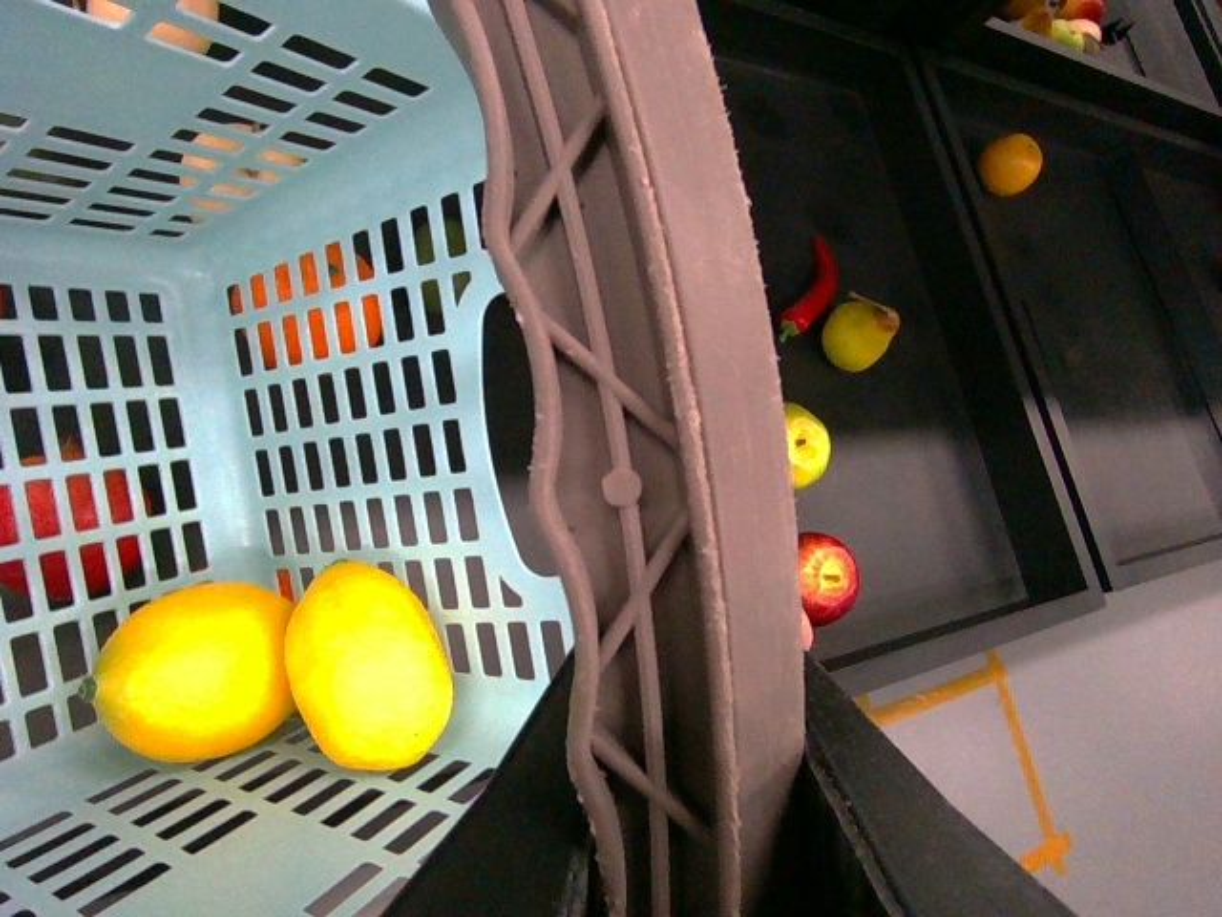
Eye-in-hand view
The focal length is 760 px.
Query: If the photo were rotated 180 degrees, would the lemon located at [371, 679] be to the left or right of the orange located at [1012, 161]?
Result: right
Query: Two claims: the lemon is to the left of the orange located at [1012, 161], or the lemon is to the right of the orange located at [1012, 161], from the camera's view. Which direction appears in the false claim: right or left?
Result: right
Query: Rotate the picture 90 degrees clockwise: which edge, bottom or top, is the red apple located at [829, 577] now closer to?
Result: bottom
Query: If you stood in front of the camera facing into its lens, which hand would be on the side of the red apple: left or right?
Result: left
